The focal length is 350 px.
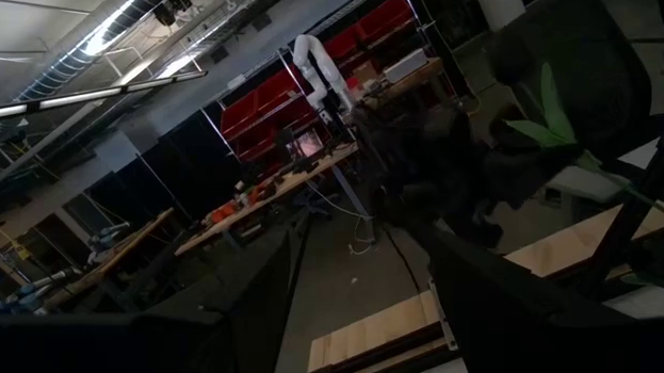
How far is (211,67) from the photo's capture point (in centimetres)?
461.6

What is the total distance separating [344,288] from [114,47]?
12.127ft

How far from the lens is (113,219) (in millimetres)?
4629

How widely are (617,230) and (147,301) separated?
361.8 centimetres

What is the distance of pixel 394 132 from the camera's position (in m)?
0.42

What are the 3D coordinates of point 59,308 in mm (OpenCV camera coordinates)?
(-2295, 1027, 2892)

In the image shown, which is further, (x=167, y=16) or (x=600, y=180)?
(x=167, y=16)

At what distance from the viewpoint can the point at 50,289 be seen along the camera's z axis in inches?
119.65

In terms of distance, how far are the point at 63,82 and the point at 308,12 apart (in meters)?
2.91

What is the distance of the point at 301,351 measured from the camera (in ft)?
7.10

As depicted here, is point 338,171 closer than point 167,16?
Yes

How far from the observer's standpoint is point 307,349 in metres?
2.15

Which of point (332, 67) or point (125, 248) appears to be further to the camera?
point (125, 248)

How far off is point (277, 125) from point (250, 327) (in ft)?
12.19

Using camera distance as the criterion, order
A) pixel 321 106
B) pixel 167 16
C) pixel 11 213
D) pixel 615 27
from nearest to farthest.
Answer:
1. pixel 615 27
2. pixel 321 106
3. pixel 167 16
4. pixel 11 213

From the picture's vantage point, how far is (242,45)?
4583 millimetres

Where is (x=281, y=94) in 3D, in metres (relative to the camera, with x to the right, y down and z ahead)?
(-0.527, -0.970, 3.639)

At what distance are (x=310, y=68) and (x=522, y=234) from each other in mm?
1660

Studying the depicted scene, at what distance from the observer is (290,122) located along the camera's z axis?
3.66 metres

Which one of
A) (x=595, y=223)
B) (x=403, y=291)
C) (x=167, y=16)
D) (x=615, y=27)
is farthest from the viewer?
(x=167, y=16)

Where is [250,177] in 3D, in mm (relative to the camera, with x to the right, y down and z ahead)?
(-780, -87, 3337)

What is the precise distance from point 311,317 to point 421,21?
306.2 cm

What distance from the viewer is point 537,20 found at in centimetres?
115.7
